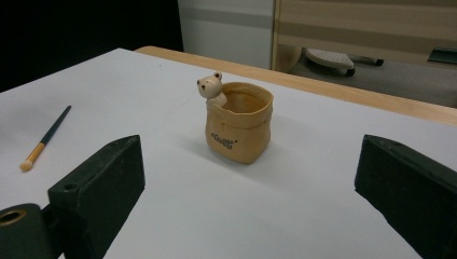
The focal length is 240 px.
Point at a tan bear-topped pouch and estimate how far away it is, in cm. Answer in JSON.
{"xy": [237, 132], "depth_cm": 26.2}
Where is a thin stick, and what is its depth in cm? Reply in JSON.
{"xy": [26, 165], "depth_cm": 29.8}
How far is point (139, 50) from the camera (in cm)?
70.9
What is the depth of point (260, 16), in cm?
144.5
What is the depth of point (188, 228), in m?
0.23
